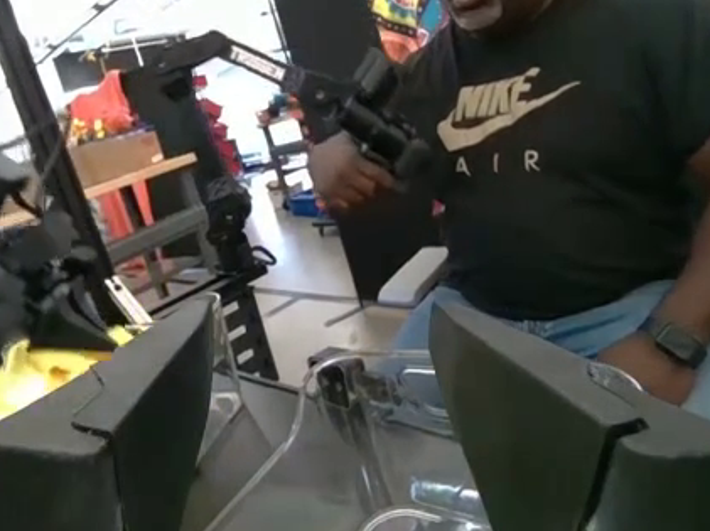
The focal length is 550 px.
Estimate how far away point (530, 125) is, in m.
0.645
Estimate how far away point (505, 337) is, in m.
0.085
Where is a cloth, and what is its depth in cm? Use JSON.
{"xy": [567, 115], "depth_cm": 61.6}
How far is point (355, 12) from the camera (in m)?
2.145
